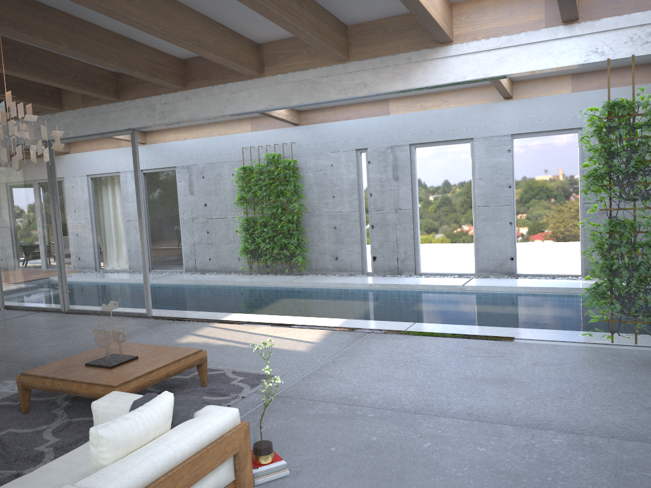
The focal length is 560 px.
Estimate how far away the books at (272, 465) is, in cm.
341.8
